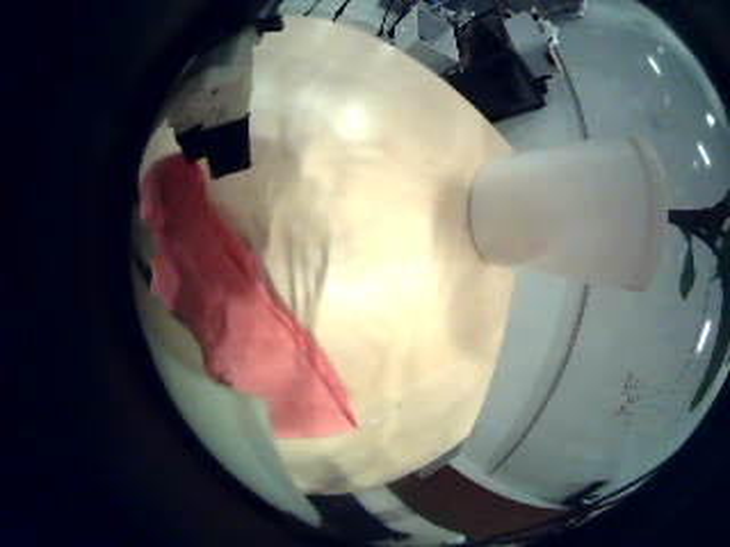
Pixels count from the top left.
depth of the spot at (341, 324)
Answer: ~11.8 centimeters
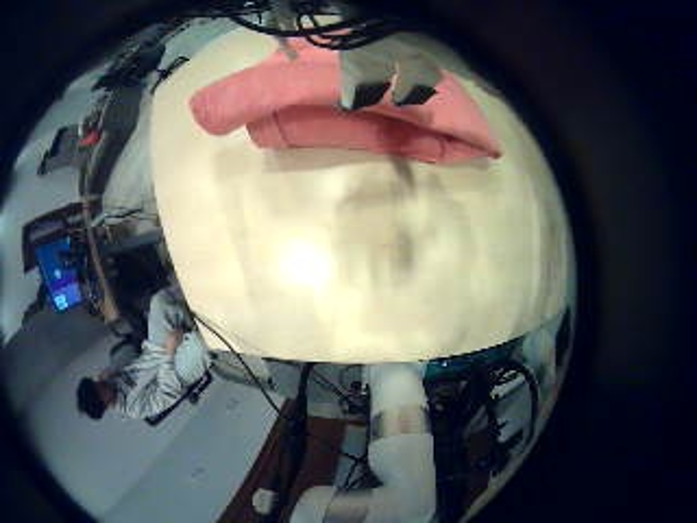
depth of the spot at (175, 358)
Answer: ~79.0 centimeters
